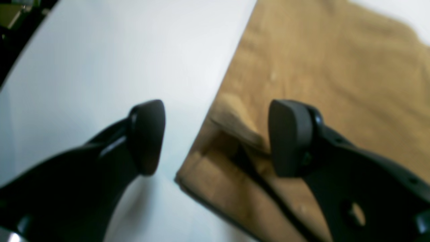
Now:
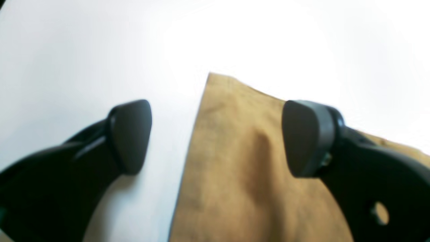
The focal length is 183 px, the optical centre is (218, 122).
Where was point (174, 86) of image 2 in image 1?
[190, 82]
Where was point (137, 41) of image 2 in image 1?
[166, 51]
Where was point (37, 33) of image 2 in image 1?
[97, 43]
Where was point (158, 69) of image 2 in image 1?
[179, 70]
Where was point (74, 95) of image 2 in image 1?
[115, 85]
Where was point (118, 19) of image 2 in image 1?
[155, 36]
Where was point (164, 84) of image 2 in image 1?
[183, 81]
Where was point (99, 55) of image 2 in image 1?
[138, 59]
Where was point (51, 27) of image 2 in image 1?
[107, 40]
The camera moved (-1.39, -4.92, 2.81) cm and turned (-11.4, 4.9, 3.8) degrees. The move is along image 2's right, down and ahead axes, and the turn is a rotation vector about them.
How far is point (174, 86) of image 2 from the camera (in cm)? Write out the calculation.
Same point in image 1: (190, 82)
Lens distortion: small
Without the rotation = (190, 82) rotated by (11.4, -4.9, -3.8) degrees = (167, 43)
Disparity in y = 43 - 86 = -43 px
Pixels from centre = 43 - 122 = -79 px
Depth = (focal length · move down - pixels from centre · move ahead) / disparity = (183 · (-4.92) - (-79) · 2.81) / (-43) = (-900.36 - (-221.99)) / (-43) = -678.37 / (-43) = 15.8 cm
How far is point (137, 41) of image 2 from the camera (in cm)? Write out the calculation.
Same point in image 1: (166, 51)
Lens distortion: small
Without the rotation = (166, 51) rotated by (11.4, -4.9, -3.8) degrees = (135, 7)
Disparity in y = 7 - 41 = -34 px
Pixels from centre = 7 - 122 = -115 px
Depth = (focal length · move down - pixels from centre · move ahead) / disparity = (183 · (-4.92) - (-115) · 2.81) / (-34) = (-900.36 - (-323.15)) / (-34) = -577.21 / (-34) = 17.0 cm
